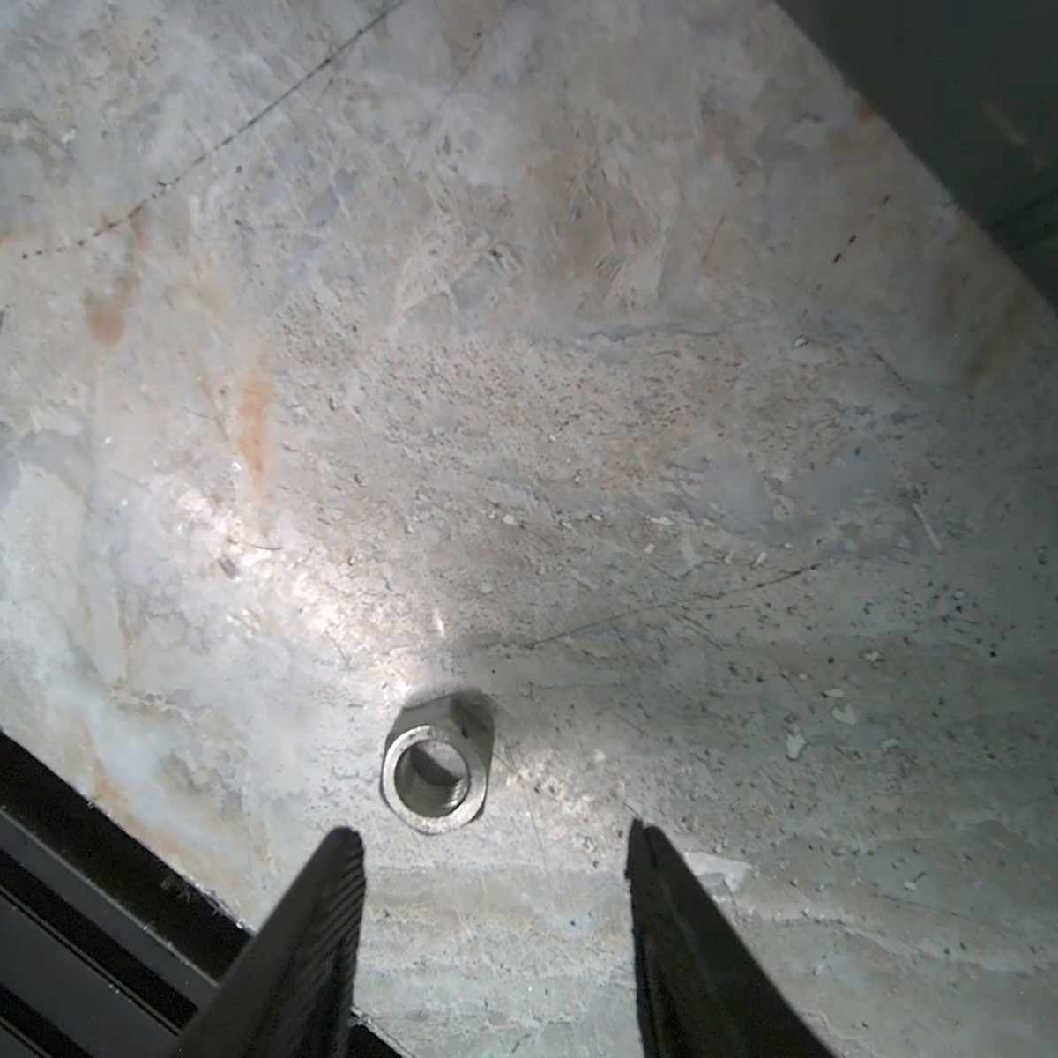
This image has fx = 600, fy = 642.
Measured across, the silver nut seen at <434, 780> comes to 2.3 centimetres.
